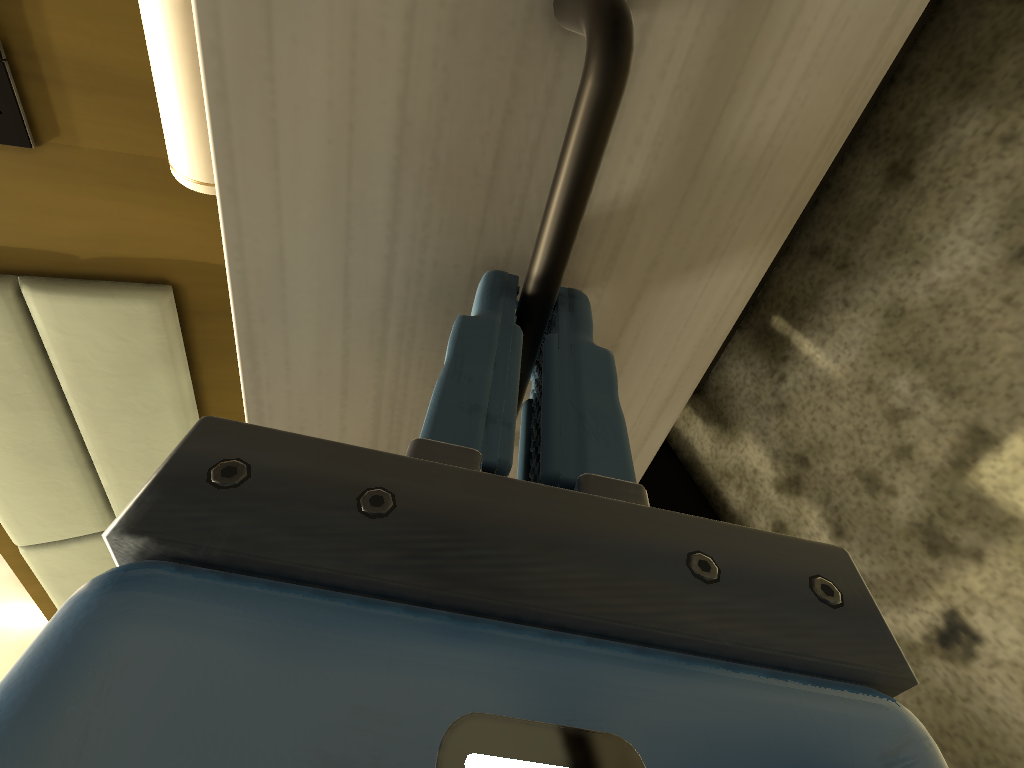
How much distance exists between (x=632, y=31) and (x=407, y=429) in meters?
0.147

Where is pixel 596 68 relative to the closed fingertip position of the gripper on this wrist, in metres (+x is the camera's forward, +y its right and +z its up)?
(-0.052, 0.013, 0.044)

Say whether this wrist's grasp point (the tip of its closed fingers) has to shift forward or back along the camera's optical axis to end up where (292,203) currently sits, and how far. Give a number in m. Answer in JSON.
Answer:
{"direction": "back", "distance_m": 0.022}

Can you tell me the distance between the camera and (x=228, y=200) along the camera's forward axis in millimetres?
125

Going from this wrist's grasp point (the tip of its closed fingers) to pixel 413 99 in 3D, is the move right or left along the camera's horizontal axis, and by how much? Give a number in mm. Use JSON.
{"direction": "left", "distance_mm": 29}

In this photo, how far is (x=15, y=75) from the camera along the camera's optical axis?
0.525 m

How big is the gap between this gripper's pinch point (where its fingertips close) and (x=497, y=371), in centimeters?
5.1

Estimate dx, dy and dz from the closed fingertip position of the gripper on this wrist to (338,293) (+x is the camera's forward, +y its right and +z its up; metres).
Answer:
(-0.002, -0.057, 0.008)

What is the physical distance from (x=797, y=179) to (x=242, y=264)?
179 mm

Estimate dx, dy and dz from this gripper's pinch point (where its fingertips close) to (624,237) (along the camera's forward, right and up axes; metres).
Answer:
(0.013, 0.033, 0.029)

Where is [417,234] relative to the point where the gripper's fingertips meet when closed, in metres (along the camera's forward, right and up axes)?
(-0.008, -0.032, 0.024)

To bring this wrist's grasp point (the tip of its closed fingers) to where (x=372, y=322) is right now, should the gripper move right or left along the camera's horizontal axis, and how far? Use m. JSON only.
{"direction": "left", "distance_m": 0.050}

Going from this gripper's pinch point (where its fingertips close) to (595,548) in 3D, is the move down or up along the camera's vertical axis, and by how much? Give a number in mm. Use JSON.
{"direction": "down", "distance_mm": 41}

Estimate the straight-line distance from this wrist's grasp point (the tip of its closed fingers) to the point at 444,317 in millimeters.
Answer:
31

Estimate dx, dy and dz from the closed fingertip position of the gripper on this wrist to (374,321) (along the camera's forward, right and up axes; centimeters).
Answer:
(0.7, -4.9, 0.0)

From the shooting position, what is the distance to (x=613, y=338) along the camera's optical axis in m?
0.194

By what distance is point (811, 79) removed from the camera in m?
0.147

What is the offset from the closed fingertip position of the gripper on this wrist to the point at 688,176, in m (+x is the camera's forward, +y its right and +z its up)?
(0.004, 0.052, 0.046)

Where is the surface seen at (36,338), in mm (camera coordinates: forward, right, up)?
(690, -666, 64)

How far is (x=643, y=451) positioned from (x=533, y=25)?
190mm
